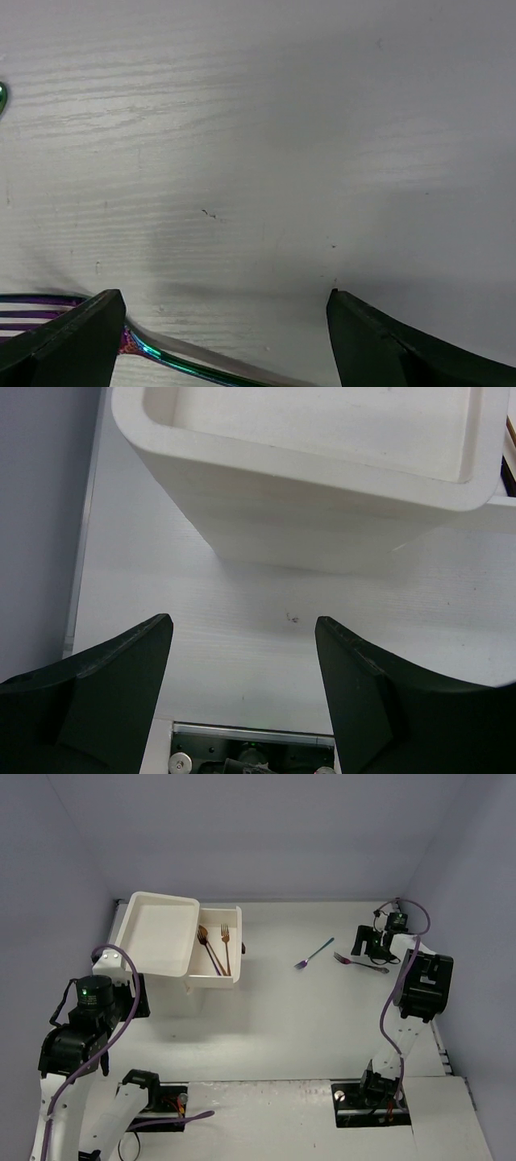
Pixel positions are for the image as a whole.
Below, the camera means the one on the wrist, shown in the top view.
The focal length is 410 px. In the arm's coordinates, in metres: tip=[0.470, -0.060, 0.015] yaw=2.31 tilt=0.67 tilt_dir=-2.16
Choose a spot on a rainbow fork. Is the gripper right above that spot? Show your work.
Rainbow fork: pixel (207, 369)
Spot straight below the gripper: (228, 290)
Error right in the image ≈ -0.009 m
Error up in the image ≈ -0.035 m
Image right, in the arm's axes = (cos(yaw), sin(yaw)) = (cos(2.31), sin(2.31)) = (-0.674, 0.739)
Image up, in the arm's axes = (-sin(yaw), cos(yaw)) = (-0.739, -0.674)
Move = error right × image right + error up × image up = -0.009 × (-0.674, 0.739) + (-0.035) × (-0.739, -0.674) = (0.032, 0.017) m
Target = tip + move = (0.470, -0.060) + (0.032, 0.017) = (0.502, -0.043) m
Length of the move = √(0.032² + 0.017²) = 0.036 m
Lined up (within 0.02 m)? 0.036 ≥ 0.02, so no
